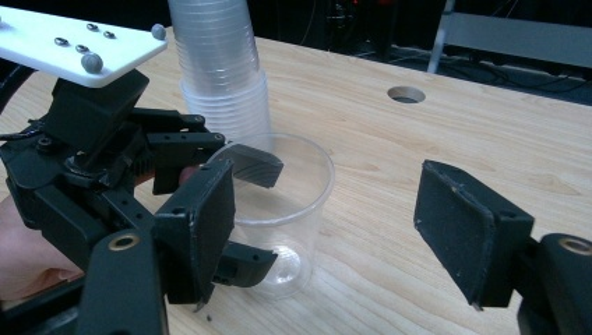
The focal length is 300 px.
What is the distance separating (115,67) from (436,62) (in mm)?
1750

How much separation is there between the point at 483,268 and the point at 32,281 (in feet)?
0.739

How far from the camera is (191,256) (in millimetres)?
69

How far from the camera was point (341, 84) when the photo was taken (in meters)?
0.439

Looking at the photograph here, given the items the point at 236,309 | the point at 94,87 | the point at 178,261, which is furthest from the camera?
the point at 236,309

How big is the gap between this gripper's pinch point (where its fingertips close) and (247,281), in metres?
0.071

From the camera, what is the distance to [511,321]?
18.9cm

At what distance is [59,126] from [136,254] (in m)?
0.107

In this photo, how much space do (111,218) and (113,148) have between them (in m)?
0.038

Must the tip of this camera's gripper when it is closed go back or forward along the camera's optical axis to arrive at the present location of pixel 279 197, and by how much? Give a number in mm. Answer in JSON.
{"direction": "forward", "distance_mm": 99}

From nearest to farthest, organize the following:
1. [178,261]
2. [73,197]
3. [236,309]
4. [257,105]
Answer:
[178,261]
[73,197]
[236,309]
[257,105]

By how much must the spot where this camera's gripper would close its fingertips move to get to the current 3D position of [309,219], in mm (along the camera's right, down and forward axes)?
(-2, 21, 45)

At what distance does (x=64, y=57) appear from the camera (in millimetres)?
121

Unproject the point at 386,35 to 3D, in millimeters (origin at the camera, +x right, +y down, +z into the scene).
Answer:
(503, -731, 1680)

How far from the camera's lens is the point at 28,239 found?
15.5 centimetres

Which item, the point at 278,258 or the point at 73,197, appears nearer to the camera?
the point at 73,197

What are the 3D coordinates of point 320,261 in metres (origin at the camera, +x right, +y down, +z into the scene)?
(0.018, 0.070, 0.223)

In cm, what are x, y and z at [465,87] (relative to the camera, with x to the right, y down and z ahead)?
(23.9, -11.2, 42.4)

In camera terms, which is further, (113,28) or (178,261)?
(113,28)

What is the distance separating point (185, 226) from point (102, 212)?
3.97 inches

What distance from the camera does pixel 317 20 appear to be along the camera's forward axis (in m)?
1.553

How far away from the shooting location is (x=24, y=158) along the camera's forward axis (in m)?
0.134

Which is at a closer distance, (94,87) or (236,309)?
(94,87)

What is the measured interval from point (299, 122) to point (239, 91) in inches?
5.71

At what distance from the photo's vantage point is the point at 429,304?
198mm

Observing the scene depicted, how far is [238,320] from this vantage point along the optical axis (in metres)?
0.193

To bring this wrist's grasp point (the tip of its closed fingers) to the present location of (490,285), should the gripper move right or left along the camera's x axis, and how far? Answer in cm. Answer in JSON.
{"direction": "right", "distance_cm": 3.5}
